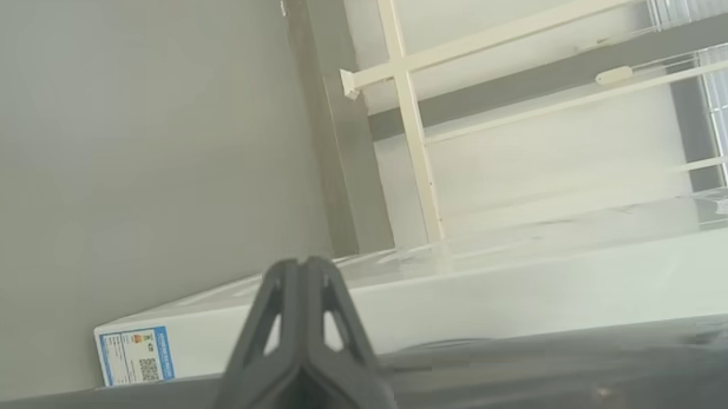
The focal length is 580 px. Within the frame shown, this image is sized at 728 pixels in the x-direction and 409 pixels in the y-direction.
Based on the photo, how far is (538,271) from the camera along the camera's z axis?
19.35 inches

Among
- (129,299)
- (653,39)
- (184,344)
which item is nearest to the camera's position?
(184,344)

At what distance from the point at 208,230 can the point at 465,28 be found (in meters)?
0.719

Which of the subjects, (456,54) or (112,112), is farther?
(456,54)

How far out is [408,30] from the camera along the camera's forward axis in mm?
1332

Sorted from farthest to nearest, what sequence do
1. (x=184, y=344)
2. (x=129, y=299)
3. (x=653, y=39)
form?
1. (x=653, y=39)
2. (x=129, y=299)
3. (x=184, y=344)

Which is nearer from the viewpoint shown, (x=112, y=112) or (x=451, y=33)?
(x=112, y=112)

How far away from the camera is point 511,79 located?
135.3 cm

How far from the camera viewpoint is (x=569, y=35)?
4.274 feet

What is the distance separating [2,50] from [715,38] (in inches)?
51.27

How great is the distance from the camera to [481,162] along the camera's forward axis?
1387mm

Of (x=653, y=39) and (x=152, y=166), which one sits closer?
(x=152, y=166)

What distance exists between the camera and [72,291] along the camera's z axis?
714mm

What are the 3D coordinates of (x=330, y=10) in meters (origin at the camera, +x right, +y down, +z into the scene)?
(-0.078, -0.479, 1.420)

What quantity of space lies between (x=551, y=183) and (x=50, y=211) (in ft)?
3.428

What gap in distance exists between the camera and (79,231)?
749mm

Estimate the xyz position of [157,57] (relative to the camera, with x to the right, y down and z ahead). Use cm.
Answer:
(-36.4, -26.2, 100.3)

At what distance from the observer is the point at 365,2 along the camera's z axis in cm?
137.0

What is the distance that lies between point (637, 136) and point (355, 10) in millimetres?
696

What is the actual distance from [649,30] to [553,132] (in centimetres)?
28.4

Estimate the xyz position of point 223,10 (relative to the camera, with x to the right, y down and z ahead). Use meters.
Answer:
(-0.307, -0.431, 1.260)

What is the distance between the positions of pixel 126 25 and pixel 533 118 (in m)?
0.891

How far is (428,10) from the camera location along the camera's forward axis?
4.303 ft
